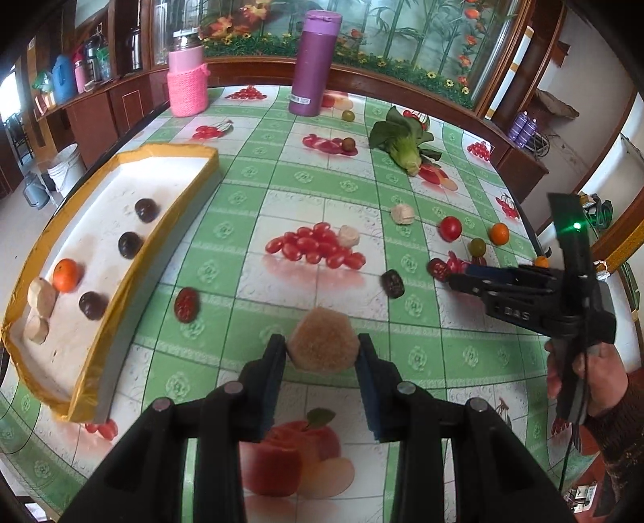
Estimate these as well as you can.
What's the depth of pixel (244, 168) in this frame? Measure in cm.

Close to 28.4 cm.

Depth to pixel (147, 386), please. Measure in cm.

I'd say 14.4 cm.

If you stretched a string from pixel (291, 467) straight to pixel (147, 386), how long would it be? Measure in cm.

My estimate is 12.4 cm.

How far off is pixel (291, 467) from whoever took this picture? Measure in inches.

Somewhere near 5.4 in.

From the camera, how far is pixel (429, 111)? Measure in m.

0.960 m or so.

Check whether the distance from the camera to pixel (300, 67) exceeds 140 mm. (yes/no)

Yes

